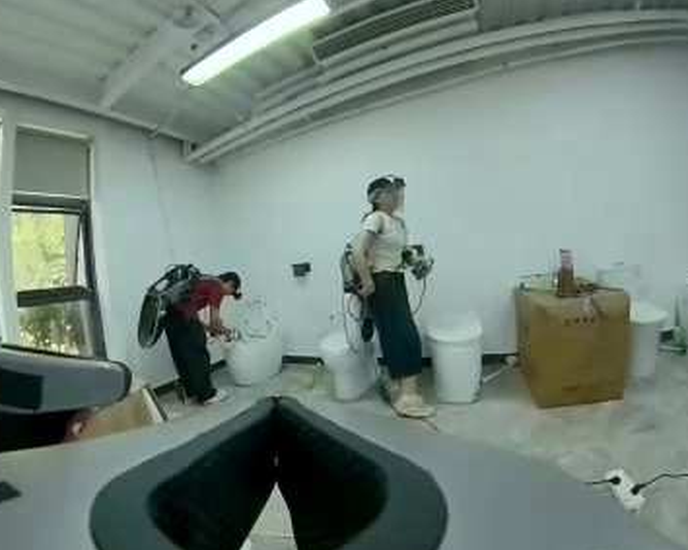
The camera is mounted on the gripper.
the spot at pixel [234, 352] distance from lens (feet): 8.5
the spot at pixel [255, 78] distance from lens (feet): 7.5
the spot at pixel [181, 115] distance from lens (feet): 8.2
the spot at pixel [133, 195] distance from lens (feet): 7.4
the spot at pixel [344, 185] distance from lens (feet): 9.0
the spot at pixel [362, 374] distance from lens (feet): 7.4
